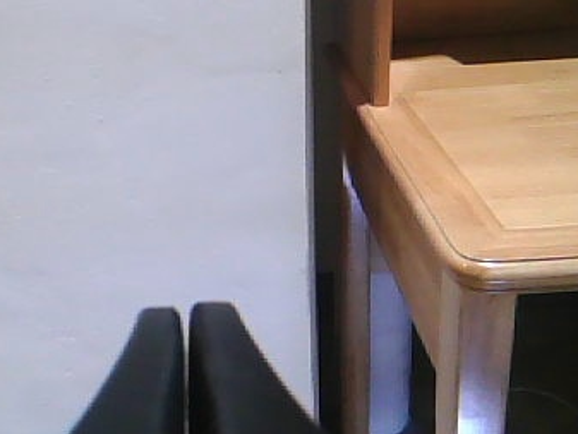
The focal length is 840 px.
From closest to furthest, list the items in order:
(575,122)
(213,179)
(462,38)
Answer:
(575,122) → (213,179) → (462,38)

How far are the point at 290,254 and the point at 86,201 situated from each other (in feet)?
0.70

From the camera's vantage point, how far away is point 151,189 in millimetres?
833

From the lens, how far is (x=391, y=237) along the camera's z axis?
2.449 ft

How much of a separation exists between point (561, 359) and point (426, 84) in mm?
925

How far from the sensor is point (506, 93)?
0.84 metres

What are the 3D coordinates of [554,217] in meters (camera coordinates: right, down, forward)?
(0.180, -0.001, 0.616)

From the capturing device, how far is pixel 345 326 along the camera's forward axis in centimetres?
113.0

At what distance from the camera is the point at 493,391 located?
62.6cm

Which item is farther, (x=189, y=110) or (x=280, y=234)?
(x=280, y=234)

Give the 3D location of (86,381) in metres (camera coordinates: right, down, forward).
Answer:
(-0.219, 0.180, 0.925)

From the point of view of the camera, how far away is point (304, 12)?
2.493ft

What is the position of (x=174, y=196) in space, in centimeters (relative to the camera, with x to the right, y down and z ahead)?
(-11.3, -2.0, 83.9)

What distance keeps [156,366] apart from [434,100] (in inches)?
29.78

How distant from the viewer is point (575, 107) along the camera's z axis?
80.4cm

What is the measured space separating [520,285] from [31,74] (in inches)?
18.31

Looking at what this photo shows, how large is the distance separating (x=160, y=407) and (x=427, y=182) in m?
0.59

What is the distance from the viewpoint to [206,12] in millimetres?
762

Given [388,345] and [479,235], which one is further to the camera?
[388,345]

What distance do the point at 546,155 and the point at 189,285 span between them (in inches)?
14.65

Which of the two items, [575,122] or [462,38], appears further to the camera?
[462,38]

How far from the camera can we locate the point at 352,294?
108.4cm

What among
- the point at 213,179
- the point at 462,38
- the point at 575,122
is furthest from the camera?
the point at 462,38
